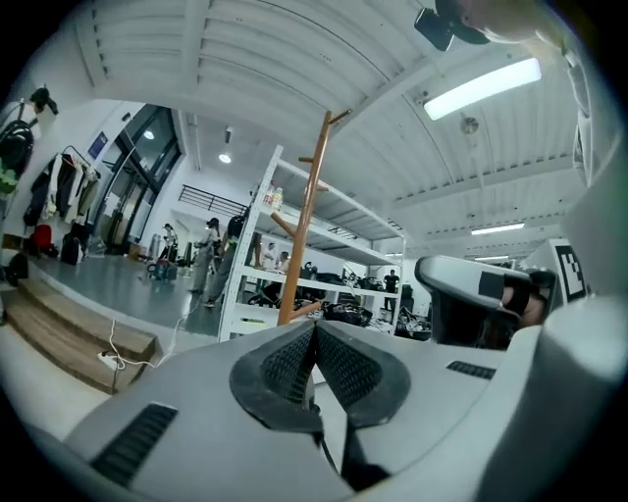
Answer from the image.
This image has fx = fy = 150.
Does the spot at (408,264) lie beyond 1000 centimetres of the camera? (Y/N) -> N
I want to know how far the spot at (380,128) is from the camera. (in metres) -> Estimated at 1.389 metres.
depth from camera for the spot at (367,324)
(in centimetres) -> The depth is 146.2 centimetres.
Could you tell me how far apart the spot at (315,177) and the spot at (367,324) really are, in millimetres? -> My estimate is 1569 millimetres.
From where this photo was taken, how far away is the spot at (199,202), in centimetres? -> 481.4 centimetres from the camera.
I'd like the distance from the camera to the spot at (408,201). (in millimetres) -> Approximately 2464 millimetres.
